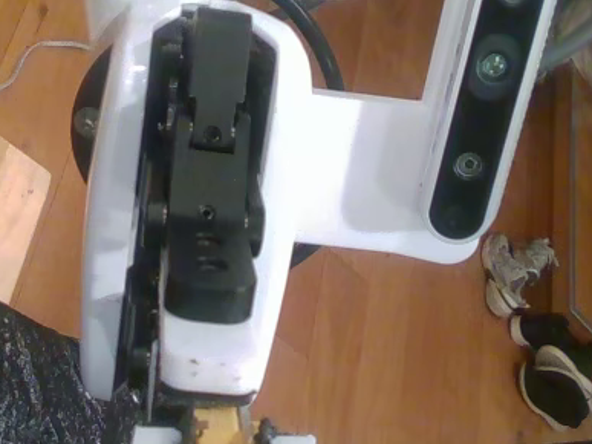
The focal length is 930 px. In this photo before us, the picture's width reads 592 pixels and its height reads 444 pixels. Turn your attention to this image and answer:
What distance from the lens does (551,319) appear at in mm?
3016

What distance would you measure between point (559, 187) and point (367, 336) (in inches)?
45.45

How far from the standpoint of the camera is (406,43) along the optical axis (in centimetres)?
289.6

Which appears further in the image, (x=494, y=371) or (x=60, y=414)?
(x=494, y=371)

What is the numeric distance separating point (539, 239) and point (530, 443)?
658mm

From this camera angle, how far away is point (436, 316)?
2687mm

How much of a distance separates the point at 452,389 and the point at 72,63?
1.44 meters

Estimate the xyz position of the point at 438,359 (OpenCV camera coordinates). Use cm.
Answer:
(39.8, 38.4, 263.9)

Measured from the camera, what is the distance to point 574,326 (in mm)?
3023

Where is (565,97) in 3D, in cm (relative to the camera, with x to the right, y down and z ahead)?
(93.6, -43.4, 336.4)

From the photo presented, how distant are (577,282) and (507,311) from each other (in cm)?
24.4

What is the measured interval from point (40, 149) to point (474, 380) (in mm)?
1567

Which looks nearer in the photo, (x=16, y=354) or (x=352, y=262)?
(x=16, y=354)

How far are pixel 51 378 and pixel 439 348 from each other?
7.164 ft

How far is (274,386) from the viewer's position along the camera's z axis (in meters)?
2.04

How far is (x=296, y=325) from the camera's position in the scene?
215.0cm

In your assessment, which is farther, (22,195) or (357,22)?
(357,22)

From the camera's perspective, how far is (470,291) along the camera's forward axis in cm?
288.6

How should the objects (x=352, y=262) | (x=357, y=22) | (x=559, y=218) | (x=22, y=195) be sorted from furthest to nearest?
1. (x=559, y=218)
2. (x=357, y=22)
3. (x=352, y=262)
4. (x=22, y=195)

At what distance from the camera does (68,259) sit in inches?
66.14

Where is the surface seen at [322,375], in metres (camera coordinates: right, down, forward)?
(0.061, 0.361, 2.187)

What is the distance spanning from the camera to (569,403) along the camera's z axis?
3.01m

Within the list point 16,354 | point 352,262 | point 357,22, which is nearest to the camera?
point 16,354
